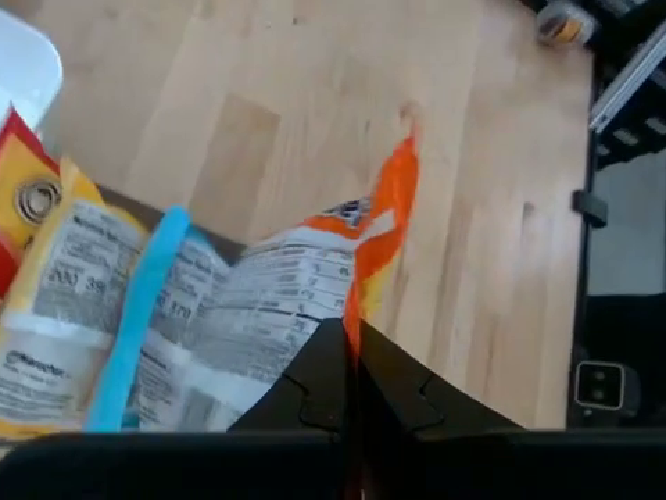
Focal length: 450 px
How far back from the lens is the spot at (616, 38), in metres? 0.590
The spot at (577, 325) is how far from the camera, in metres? 0.505
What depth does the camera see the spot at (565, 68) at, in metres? 0.575
